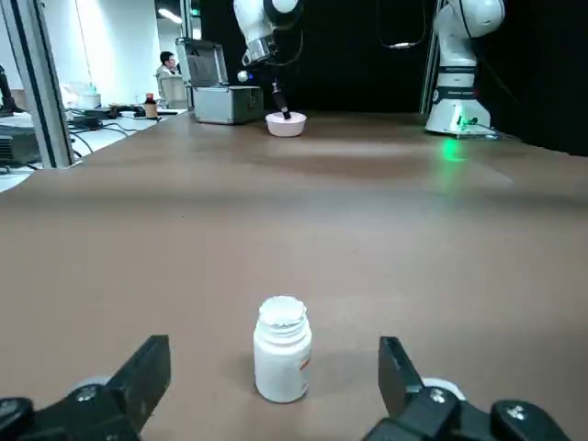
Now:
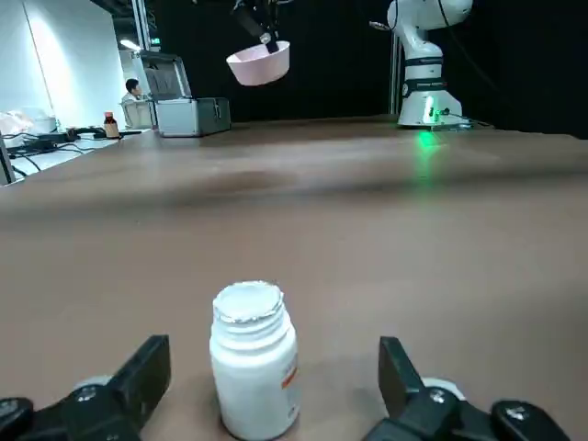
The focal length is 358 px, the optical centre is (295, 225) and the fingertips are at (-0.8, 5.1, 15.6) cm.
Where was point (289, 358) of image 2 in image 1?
[306, 352]
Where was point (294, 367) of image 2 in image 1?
[308, 358]
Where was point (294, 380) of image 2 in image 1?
[308, 365]
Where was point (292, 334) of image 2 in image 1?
[309, 336]
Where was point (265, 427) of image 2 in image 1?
[285, 394]
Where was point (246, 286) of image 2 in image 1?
[281, 299]
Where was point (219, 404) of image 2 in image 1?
[254, 375]
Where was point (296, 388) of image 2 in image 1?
[309, 370]
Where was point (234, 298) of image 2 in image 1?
[273, 307]
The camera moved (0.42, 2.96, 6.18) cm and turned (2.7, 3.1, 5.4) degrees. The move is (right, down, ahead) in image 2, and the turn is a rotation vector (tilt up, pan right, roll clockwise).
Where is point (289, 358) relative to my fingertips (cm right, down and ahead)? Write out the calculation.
Match in image 1: (306, 352)
Lens distortion: small
With the camera's turn undone = (306, 352) rotated by (-2.7, -3.1, -5.4) degrees = (300, 370)
Disparity in y = 370 - 358 = 12 px
Pixels from centre = 370 - 225 = 145 px
Depth = (focal length * move down - pixels from centre * move ahead) / disparity = (358 * 2.96 - 145 * 6.18) / 12 = (1059.68 - 896.1) / 12 = 163.58 / 12 = 13.6 cm
Right of the camera = (x - centre x) * depth / focal length = (289 - 295) * 13.6 / 358 = -0.2 cm
Down from the camera = (y - centre y) * depth / focal length = (358 - 225) * 13.6 / 358 = 5.1 cm
From the fingertips = (right, down, depth) - fingertips = (-0.2, 5.1, 13.6) - (-0.8, 5.1, 15.6) = (0.6, 0.0, -2.0) cm
Would closing now pinch that exact spot? yes
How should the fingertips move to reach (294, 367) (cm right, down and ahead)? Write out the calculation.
Match in image 1: (308, 358)
Lens distortion: small
With the camera's turn undone = (308, 358) rotated by (-2.7, -3.1, -5.4) degrees = (302, 376)
Disparity in y = 376 - 367 = 9 px, too small to triangulate
Depth ≈ 14.0 cm
Right of the camera = (x - centre x) * depth / focal length = (294 - 295) * 14.0 / 358 = 0.0 cm
Down from the camera = (y - centre y) * depth / focal length = (367 - 225) * 14.0 / 358 = 5.6 cm
From the fingertips = (right, down, depth) - fingertips = (0.0, 5.6, 14.0) - (-0.8, 5.1, 15.6) = (0.8, 0.5, -1.6) cm
Would closing now pinch that exact spot? yes
